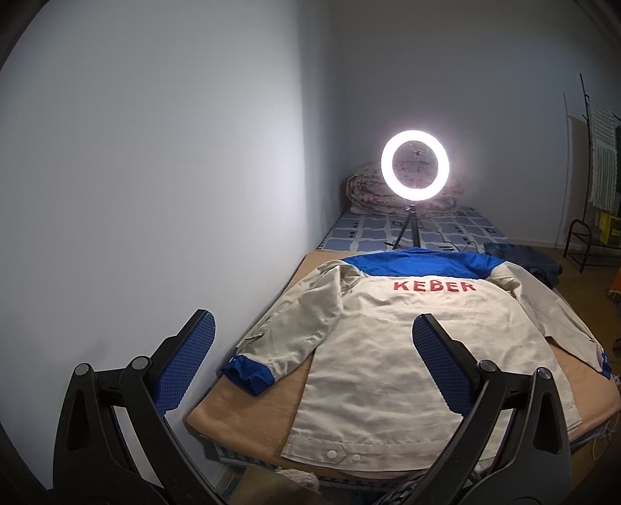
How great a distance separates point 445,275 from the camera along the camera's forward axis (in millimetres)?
697

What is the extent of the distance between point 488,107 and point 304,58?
1.55 m

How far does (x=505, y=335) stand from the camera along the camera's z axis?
1.284 feet

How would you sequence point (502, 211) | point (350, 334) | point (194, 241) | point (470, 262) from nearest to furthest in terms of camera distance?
point (194, 241) < point (350, 334) < point (470, 262) < point (502, 211)

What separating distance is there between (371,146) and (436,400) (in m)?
1.71

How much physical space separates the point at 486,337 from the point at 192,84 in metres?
0.79

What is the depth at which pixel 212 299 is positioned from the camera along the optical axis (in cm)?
43.1

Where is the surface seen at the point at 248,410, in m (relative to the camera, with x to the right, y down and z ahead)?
(-0.110, 0.292, 0.350)

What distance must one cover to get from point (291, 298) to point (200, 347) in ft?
1.86

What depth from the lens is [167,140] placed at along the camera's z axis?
29.0 cm

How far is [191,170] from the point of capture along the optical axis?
0.35 meters

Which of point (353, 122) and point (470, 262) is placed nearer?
point (470, 262)

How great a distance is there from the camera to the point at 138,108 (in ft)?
0.73

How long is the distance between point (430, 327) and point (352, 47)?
207.9cm

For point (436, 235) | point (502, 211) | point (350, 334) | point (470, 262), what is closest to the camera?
point (350, 334)

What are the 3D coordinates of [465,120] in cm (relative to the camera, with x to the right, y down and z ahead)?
(121.0, -98.8, 136.7)

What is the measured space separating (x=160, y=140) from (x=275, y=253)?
0.46 metres

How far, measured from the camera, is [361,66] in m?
1.43

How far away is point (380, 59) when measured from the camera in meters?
1.37

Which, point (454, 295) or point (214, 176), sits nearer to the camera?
point (214, 176)

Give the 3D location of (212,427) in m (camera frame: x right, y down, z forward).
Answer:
(-0.170, 0.315, 0.307)

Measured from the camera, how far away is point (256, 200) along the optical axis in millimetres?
568

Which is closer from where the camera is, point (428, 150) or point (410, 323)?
point (410, 323)
